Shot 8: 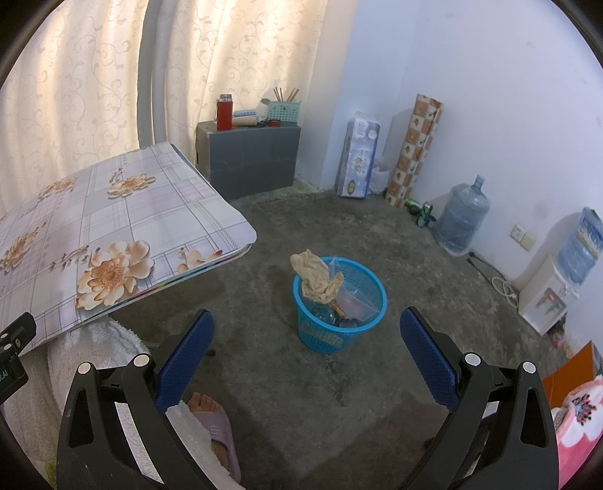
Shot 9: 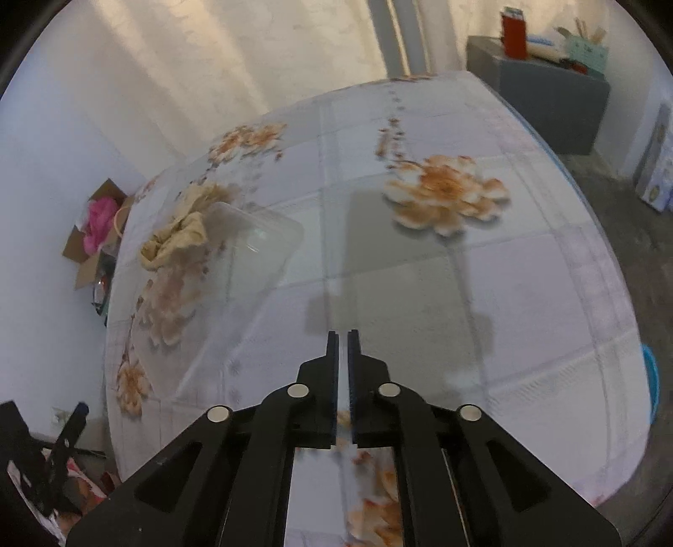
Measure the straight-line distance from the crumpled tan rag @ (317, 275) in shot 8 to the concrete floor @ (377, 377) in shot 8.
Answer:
approx 0.344 m
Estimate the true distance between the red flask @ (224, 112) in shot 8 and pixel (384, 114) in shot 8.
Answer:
I'd say 0.968 m.
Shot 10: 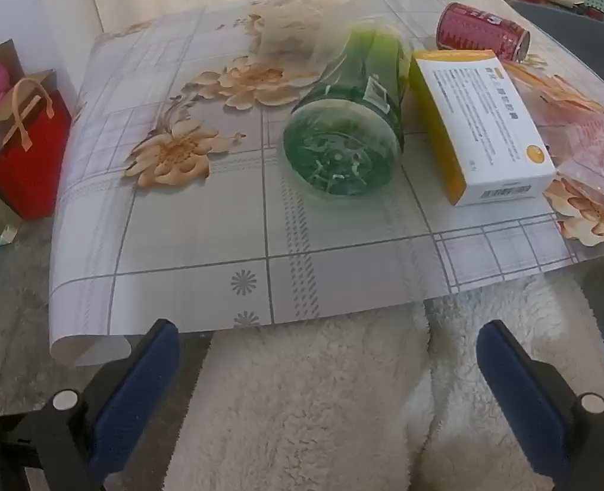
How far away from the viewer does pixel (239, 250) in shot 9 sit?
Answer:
That's 0.217 m.
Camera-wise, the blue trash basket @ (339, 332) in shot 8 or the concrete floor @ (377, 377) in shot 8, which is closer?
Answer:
That would be the blue trash basket.
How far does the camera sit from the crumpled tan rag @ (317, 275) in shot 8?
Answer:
The camera is 0.552 m from the crumpled tan rag @ (317, 275) in shot 8.
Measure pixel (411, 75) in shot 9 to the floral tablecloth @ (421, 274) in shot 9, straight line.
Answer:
Close to 0.310 m.
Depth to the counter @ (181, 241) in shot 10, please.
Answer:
Somewhere near 0.211 m.
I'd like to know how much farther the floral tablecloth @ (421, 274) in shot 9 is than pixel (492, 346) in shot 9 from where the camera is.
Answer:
I'd say 0.033 m.
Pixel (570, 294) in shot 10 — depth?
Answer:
0.188 m.
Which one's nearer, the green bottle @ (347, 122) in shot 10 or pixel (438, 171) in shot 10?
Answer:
The green bottle @ (347, 122) in shot 10.
